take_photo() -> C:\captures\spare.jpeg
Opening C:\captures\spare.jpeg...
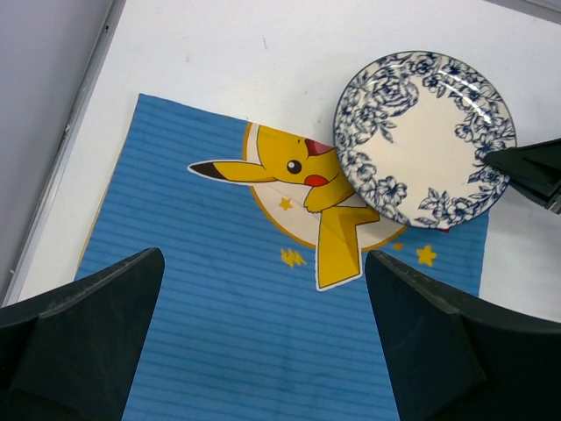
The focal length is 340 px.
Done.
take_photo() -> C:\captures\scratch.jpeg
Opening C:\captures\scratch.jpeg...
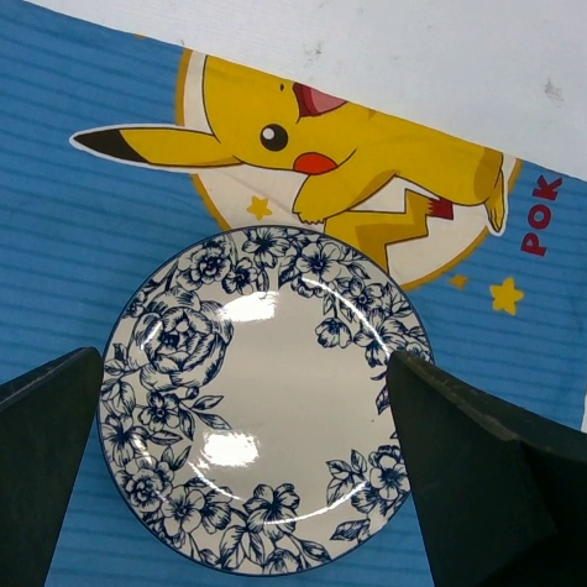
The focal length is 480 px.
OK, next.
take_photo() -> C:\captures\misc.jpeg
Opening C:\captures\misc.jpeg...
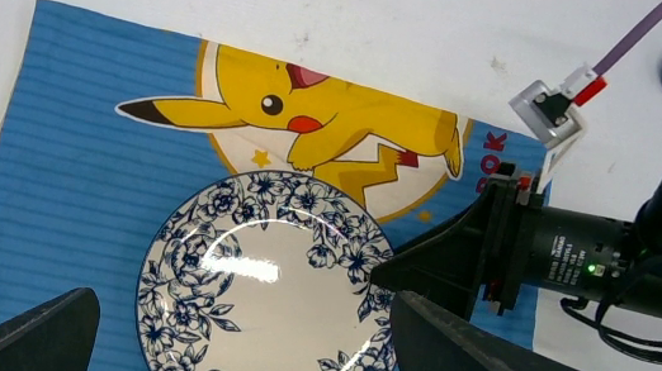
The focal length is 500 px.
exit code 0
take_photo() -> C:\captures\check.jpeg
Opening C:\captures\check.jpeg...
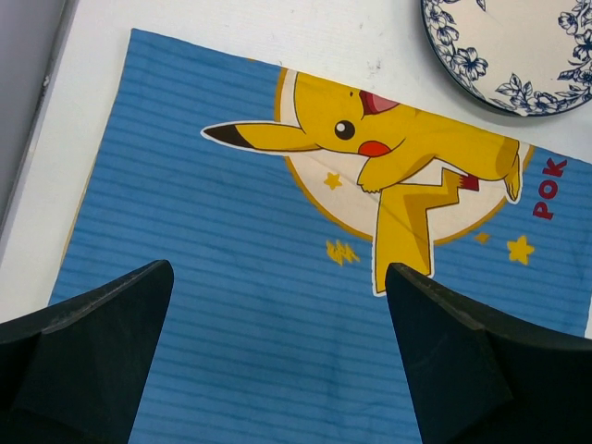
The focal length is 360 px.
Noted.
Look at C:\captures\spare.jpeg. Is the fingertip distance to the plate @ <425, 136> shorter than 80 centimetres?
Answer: Yes.
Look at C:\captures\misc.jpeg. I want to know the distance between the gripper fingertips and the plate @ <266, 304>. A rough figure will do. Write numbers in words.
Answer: Twenty-five centimetres.
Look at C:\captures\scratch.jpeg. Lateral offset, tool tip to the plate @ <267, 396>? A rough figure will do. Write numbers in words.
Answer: One centimetre right.
